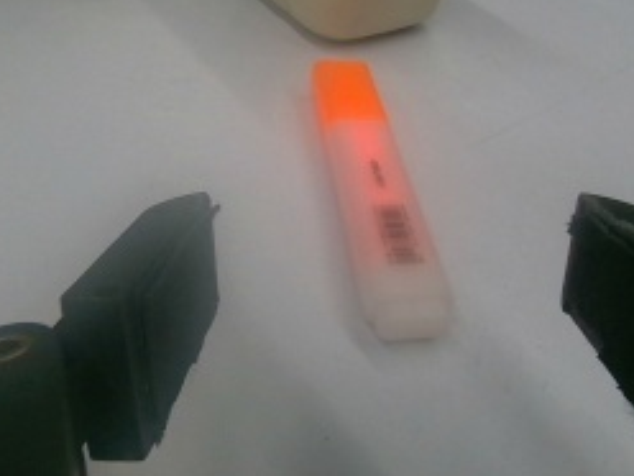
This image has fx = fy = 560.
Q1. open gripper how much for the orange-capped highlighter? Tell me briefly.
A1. 2.3 centimeters wide.

